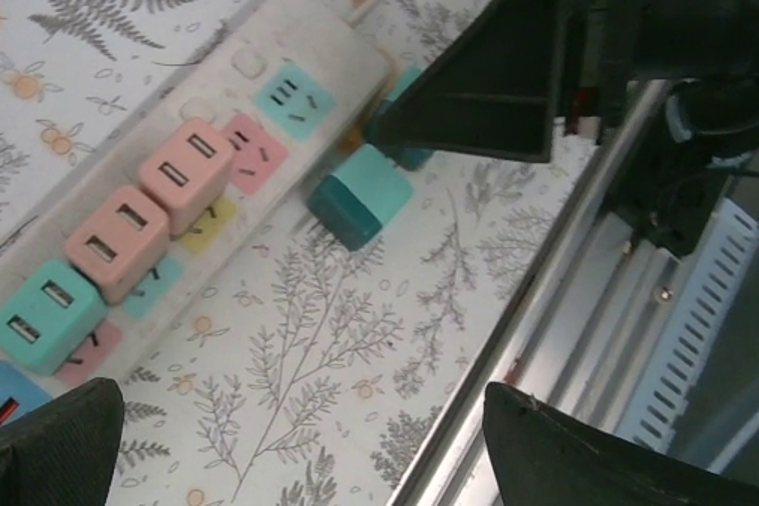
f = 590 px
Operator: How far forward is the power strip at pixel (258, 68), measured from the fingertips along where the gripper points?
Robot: around 219mm
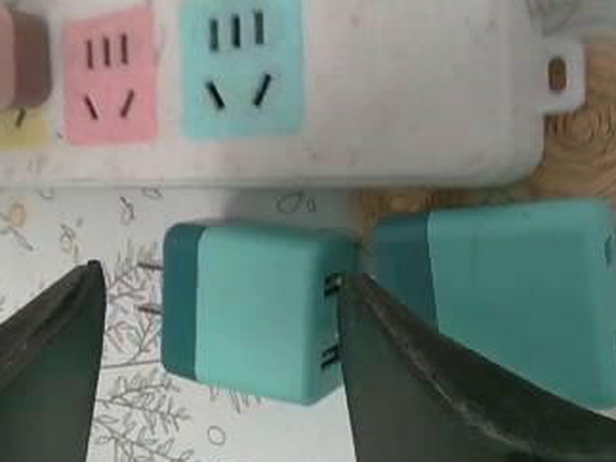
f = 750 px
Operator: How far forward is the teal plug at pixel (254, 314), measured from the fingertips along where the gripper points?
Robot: around 13mm
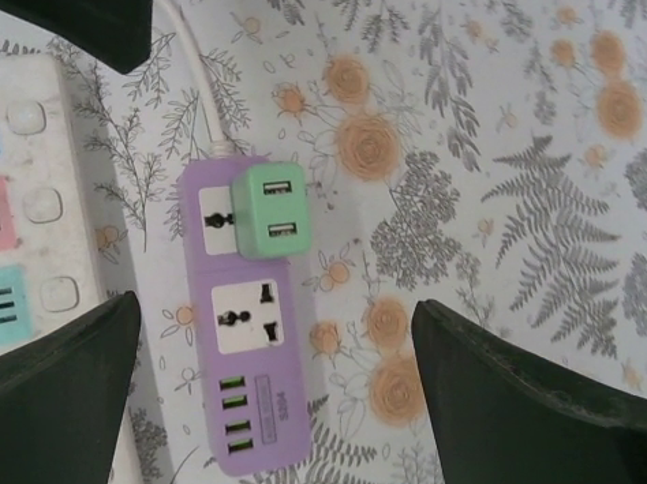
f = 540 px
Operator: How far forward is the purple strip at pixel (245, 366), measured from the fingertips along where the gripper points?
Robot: around 43mm
